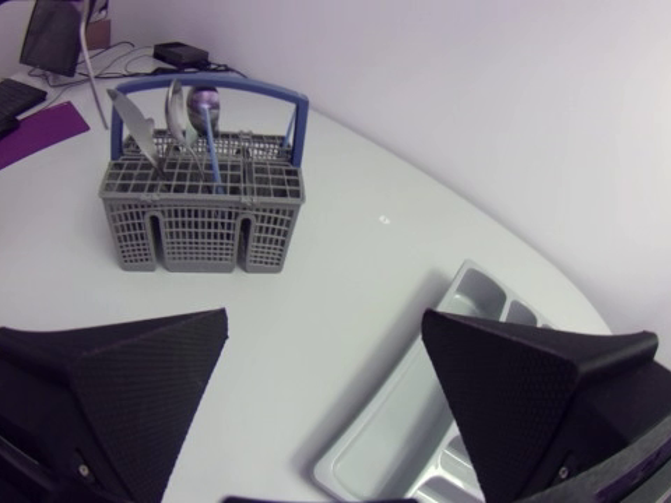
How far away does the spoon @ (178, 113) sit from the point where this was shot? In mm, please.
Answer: 254 mm
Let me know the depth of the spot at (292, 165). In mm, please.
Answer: 357 mm
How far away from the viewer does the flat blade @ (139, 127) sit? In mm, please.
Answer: 208 mm
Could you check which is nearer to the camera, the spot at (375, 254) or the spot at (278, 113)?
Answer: the spot at (375, 254)
